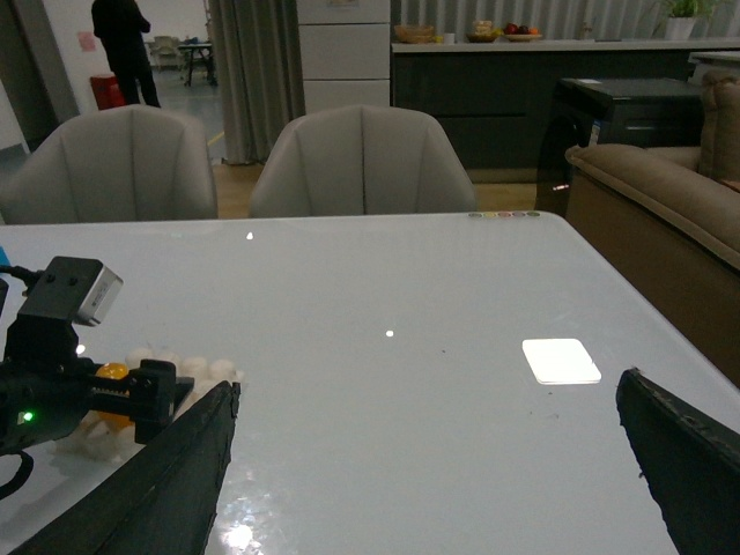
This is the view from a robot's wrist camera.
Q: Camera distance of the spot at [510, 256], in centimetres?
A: Roughly 74.6 centimetres.
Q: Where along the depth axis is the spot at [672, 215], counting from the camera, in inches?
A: Estimated at 44.6 inches.
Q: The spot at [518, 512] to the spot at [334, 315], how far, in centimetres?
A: Just about 32.7 centimetres.
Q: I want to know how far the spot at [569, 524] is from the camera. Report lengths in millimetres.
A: Roughly 349 millimetres from the viewpoint.
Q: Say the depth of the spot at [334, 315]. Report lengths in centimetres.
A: About 60.6 centimetres from the camera.
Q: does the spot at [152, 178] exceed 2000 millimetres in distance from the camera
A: No
